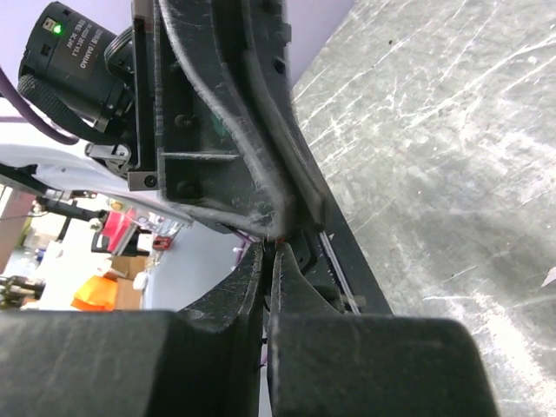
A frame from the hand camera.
Going straight from the surface at (279, 125) to the surface at (314, 227) covers 4 cm.
The surface at (111, 263) lies at roughly 228 cm from the camera.
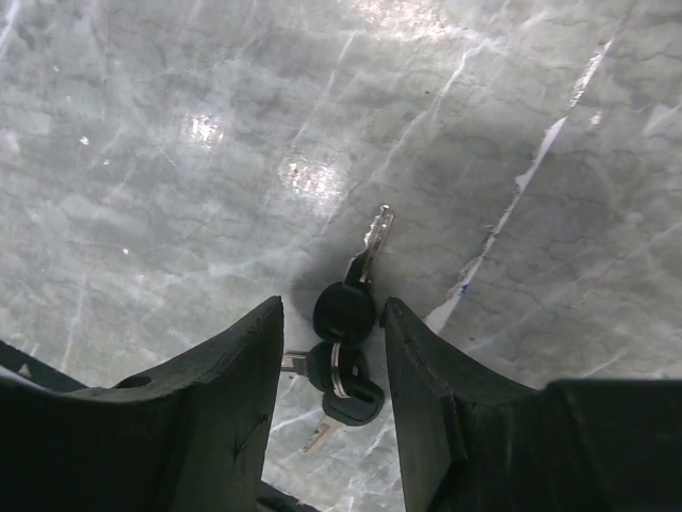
Going straight from the surface at (654, 46) to the surface at (173, 472) covers 15 cm.
The surface at (654, 46) lies at roughly 11 cm from the camera.
